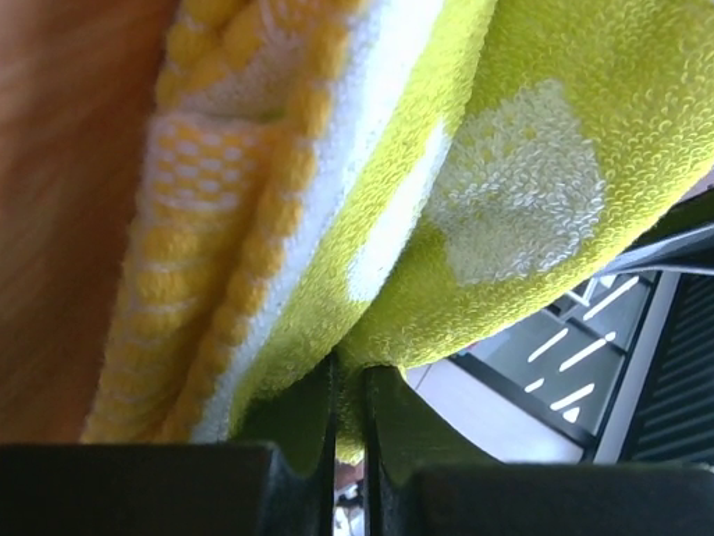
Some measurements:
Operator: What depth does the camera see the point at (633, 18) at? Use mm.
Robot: Approximately 84 mm
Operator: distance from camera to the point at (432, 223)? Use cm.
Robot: Approximately 11.2 cm
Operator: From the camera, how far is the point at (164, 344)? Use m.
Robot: Approximately 0.089 m
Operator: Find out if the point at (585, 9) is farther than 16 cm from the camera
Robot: No
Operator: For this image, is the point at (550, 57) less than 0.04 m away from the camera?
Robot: No
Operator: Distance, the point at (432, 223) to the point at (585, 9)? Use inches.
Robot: Approximately 1.8 in
